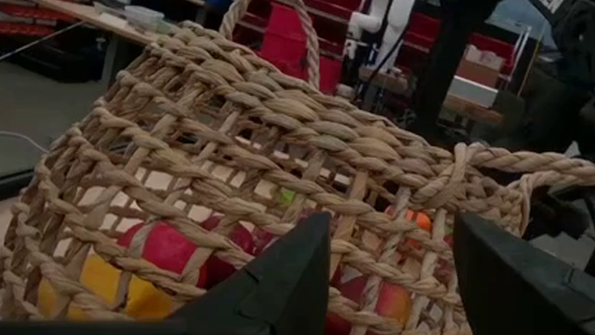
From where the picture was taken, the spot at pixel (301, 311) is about 2.9 in away.
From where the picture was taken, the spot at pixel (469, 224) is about 3.7 in away.
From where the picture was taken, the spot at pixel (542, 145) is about 17.5 in away.
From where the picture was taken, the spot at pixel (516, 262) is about 2.9 in away.
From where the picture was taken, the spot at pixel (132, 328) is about 1.5 in away.
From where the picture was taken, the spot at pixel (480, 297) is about 3.4 in away.
